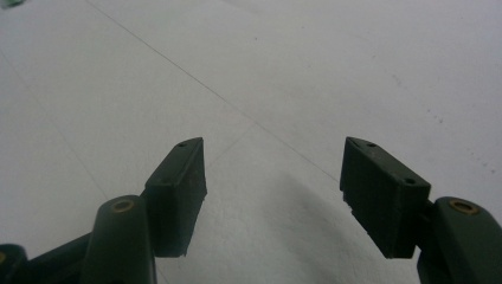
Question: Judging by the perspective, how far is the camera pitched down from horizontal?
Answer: 58 degrees

